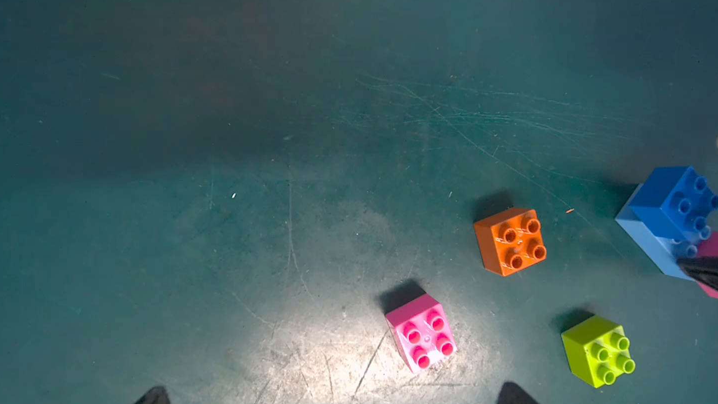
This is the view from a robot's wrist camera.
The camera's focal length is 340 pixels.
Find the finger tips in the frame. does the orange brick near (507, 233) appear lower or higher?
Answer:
Higher
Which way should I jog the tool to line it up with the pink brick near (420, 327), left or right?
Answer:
Right
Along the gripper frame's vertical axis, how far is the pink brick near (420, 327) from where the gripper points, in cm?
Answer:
6.9 centimeters down
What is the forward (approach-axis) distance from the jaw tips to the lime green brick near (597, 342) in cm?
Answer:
Around 9.4 centimeters
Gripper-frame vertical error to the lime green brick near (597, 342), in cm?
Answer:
9.7 centimeters down
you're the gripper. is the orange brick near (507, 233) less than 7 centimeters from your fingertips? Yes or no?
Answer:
No
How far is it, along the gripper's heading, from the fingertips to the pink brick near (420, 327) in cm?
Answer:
Around 8.0 centimeters
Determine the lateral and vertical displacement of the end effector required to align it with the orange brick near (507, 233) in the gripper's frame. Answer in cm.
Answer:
10.4 centimeters right; 2.5 centimeters down
